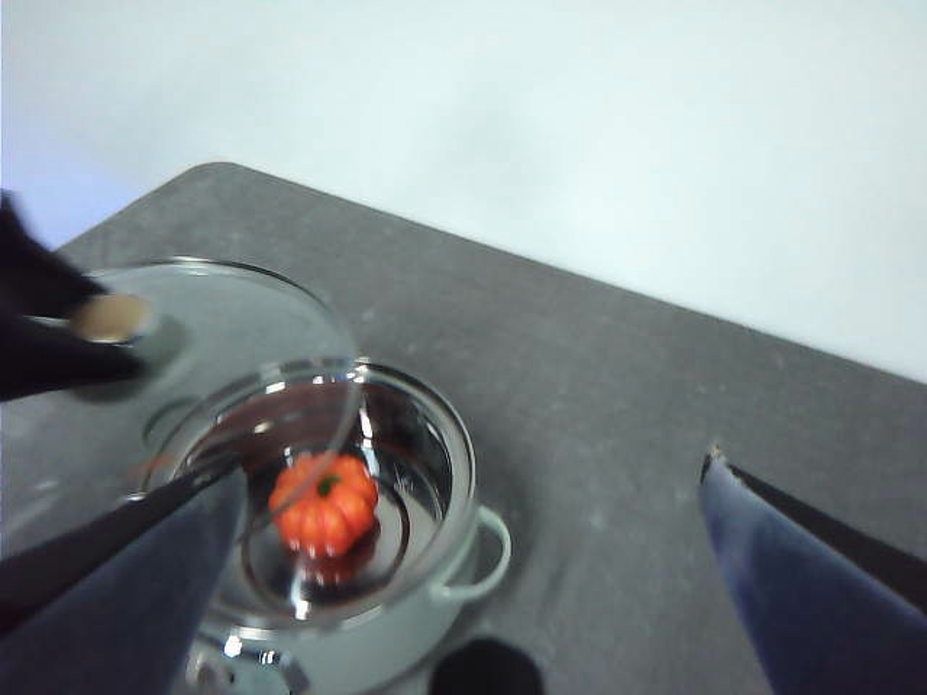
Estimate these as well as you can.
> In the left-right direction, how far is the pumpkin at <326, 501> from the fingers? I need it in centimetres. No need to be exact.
left by 11 cm
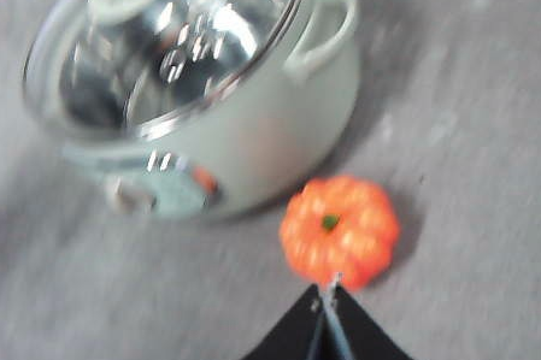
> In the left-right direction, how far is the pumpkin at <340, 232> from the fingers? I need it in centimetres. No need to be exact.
right by 1 cm
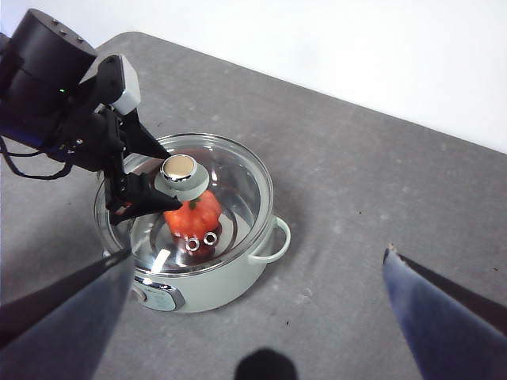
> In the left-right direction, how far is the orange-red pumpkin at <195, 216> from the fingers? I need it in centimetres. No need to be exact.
left by 9 cm
